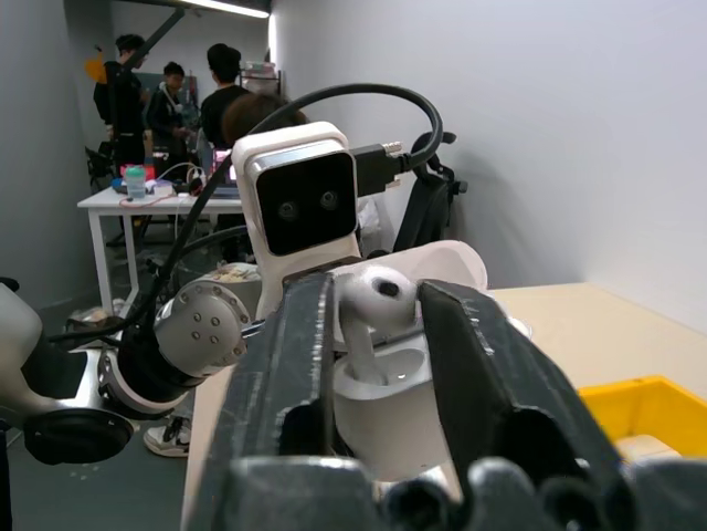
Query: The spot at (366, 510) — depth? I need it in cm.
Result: 4.6 cm
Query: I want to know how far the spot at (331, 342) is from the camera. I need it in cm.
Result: 7.0 cm
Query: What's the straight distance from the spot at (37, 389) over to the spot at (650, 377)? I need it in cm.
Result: 50.9 cm
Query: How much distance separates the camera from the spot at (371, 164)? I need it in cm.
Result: 17.9 cm
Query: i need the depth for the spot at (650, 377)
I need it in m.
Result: 0.418 m
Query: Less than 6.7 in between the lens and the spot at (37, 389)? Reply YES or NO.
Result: NO
